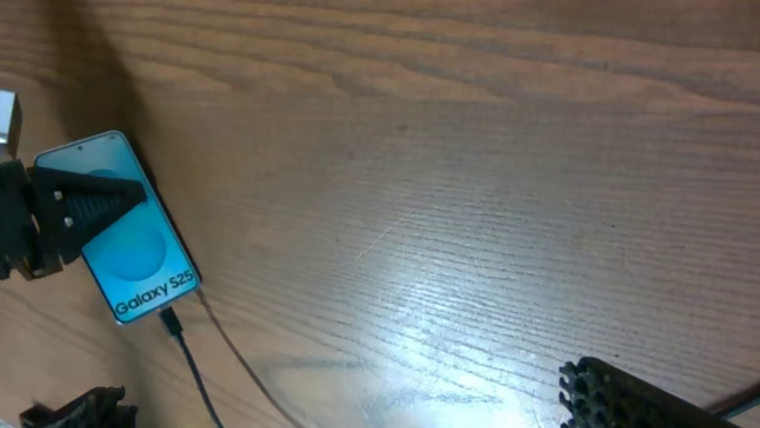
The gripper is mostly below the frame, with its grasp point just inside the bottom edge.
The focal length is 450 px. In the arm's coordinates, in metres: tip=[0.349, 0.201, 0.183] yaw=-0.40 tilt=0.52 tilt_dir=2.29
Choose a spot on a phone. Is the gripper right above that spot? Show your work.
Phone: at (137, 260)
Going straight down, the gripper lands at: (479, 245)
Offset right in the picture ~ -0.253 m
Offset up in the picture ~ -0.032 m
Picture right, in the arm's axes = (cos(yaw), sin(yaw)) = (cos(-0.40), sin(-0.40)) = (0.921, -0.389)
Picture up, in the arm's axes = (-sin(yaw), cos(yaw)) = (0.389, 0.921)
Move = offset right * picture right + offset up * picture up = -0.253 * (0.921, -0.389) + (-0.032) * (0.389, 0.921) = (-0.245, 0.069) m
New position = tip + move = (0.349, 0.201) + (-0.245, 0.069) = (0.104, 0.270) m
Distance to move = sqrt((-0.245)**2 + 0.069**2) = 0.255 m
Lined up (within 0.02 m)? 0.255 >= 0.02, so no
